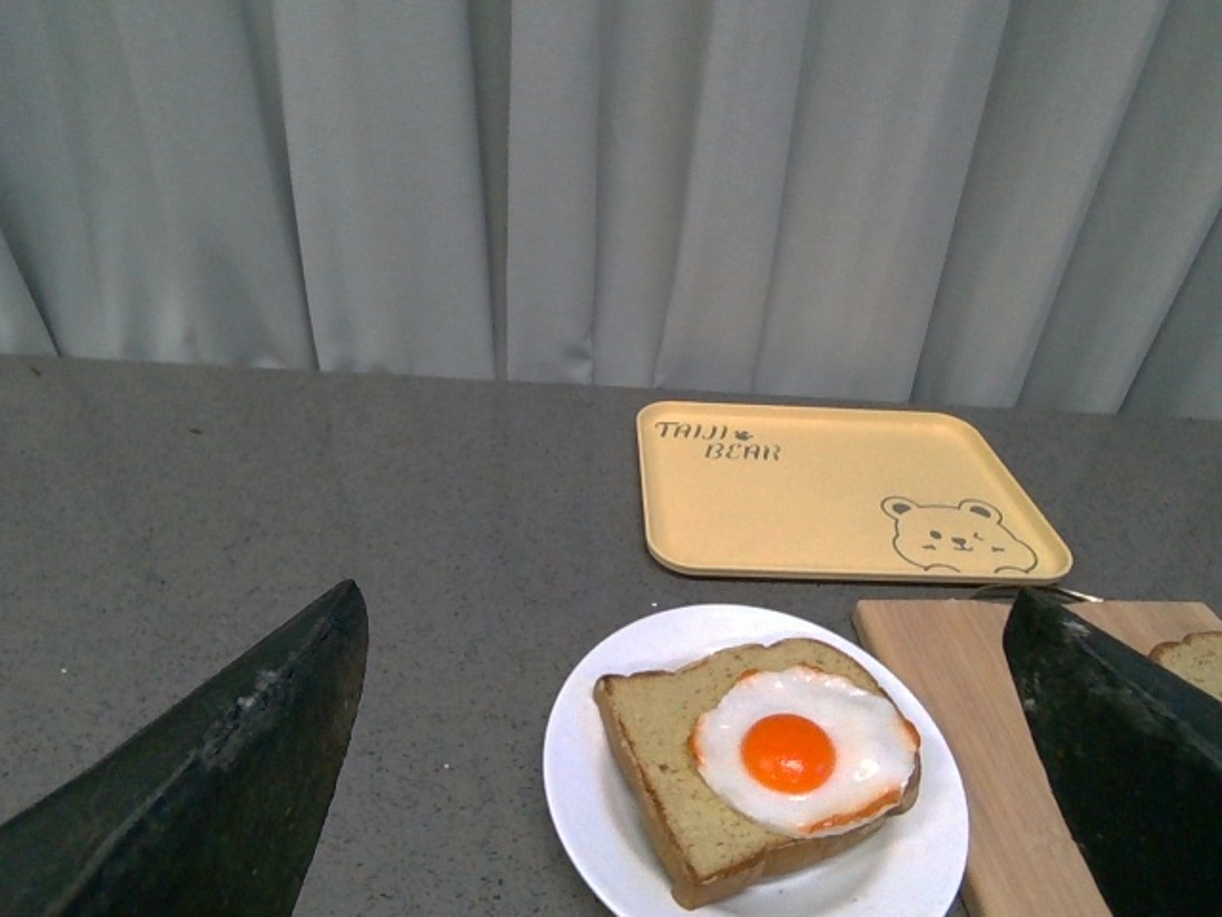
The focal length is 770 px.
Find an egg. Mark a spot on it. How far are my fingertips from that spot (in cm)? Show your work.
Where the fingertips would meet: at (676, 631), depth ≈ 10.2 cm
Egg: at (808, 753), depth ≈ 32.8 cm
Ahead = object depth − fingertip depth = 32.8 − 10.2 = 22.6 cm
Right of the fingertips ≈ 7.7 cm
Down from the fingertips ≈ 10.1 cm
Straight-line distance = √(ahead² + right² + down²) = √(22.6² + 7.7² + 10.1²) = 25.9 cm
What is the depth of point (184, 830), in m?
0.063
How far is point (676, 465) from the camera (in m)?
0.636
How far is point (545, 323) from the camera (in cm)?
71.4
